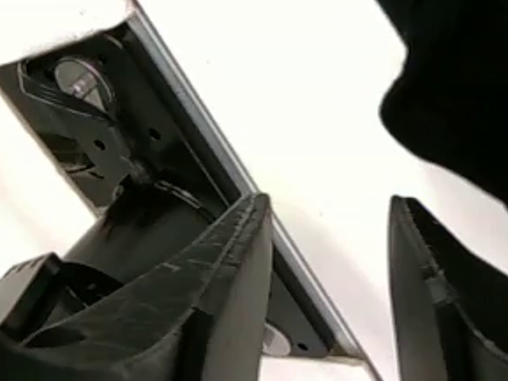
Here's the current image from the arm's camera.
depth to the point at 76,25: 28.9 centimetres.
the point at 76,25 ↔ the point at 71,20 distance: 0.3 centimetres.
camera range to the black arm base plate at 96,129: 32.0 centimetres.
the point at 288,152 depth from viewpoint: 28.0 centimetres.
range to the point at 94,269: 28.3 centimetres.
z offset the point at 327,378 from the point at 71,20: 9.8 centimetres.
distance camera to the point at 2,178: 41.9 centimetres.
